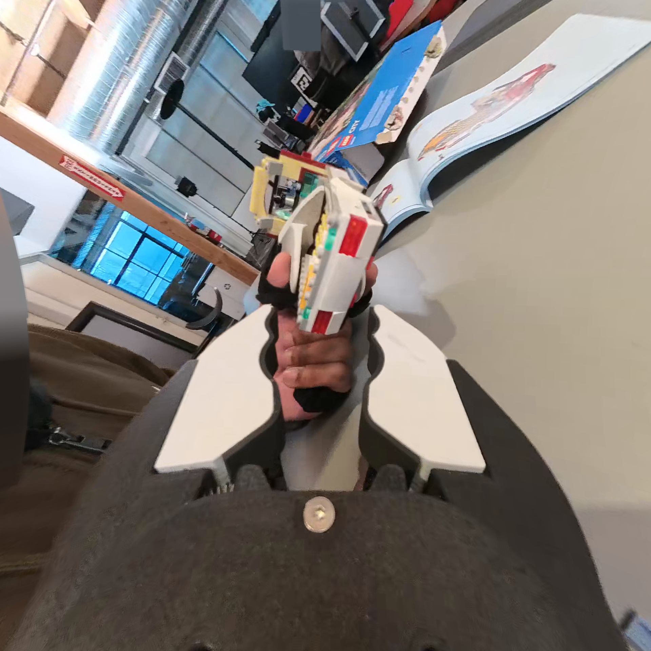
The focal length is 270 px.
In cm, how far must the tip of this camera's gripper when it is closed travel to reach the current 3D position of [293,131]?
376.4

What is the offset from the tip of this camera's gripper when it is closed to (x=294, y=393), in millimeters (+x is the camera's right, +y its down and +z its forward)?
(-24, 63, 72)

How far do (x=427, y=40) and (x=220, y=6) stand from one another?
650.6 cm

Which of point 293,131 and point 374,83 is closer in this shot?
point 374,83

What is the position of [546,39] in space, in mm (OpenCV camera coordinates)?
(218, -281, 269)

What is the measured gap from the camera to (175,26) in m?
3.87

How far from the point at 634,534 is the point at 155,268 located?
5.95 meters

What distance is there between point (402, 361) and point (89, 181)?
3.24 m

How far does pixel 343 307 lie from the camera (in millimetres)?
145

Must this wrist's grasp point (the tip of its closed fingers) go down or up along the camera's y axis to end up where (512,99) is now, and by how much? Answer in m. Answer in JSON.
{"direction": "up", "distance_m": 0.201}

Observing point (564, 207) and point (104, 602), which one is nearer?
point (104, 602)

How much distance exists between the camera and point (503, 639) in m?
0.04

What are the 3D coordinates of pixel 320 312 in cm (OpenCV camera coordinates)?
(-0.2, -0.7, 14.4)

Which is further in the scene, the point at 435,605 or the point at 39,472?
the point at 39,472

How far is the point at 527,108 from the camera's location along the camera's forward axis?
234 millimetres

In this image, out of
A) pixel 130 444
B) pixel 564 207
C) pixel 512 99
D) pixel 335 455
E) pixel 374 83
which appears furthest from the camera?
pixel 374 83

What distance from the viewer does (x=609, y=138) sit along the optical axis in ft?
0.58

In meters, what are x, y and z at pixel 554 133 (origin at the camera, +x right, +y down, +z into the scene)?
(0.176, -0.148, 0.210)

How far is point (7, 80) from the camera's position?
2.97 meters

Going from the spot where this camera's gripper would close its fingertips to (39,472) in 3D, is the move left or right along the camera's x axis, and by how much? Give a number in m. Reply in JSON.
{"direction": "left", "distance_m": 0.201}

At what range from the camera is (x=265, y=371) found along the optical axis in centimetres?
9.0

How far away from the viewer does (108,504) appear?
0.180 feet

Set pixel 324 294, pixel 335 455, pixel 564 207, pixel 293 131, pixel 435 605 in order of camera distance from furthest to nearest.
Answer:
pixel 293 131 → pixel 335 455 → pixel 564 207 → pixel 324 294 → pixel 435 605

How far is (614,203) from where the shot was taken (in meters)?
0.15

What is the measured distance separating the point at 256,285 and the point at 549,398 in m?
0.70

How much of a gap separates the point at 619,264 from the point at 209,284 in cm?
411.9

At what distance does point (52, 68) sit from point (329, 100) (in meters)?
4.03
